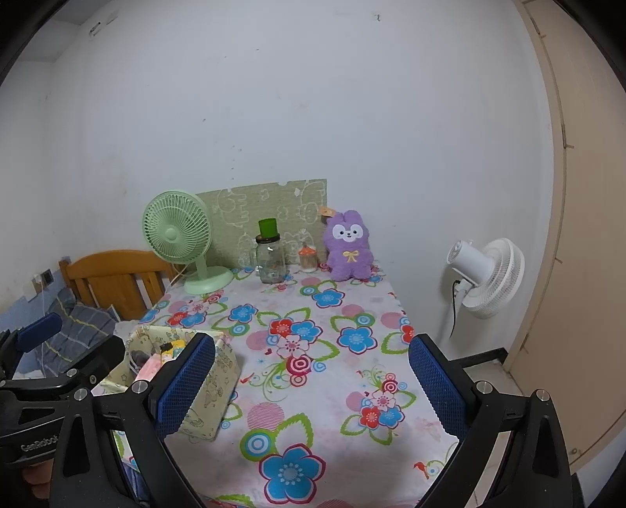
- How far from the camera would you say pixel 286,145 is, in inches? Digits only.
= 26.8
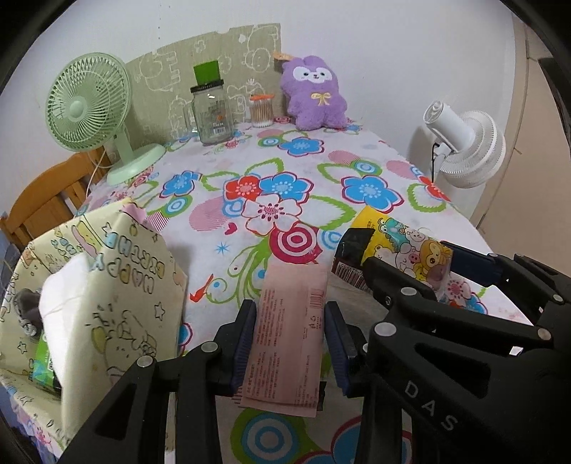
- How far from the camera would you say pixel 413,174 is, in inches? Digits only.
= 11.3
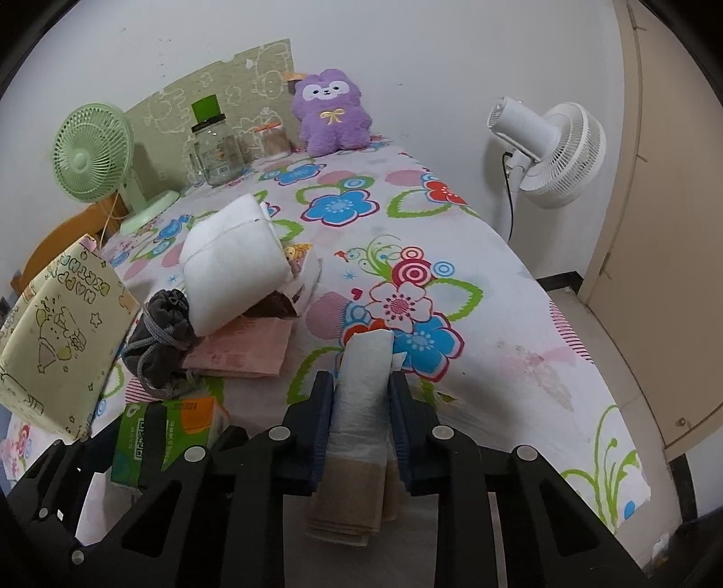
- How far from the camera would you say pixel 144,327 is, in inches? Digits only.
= 5.3
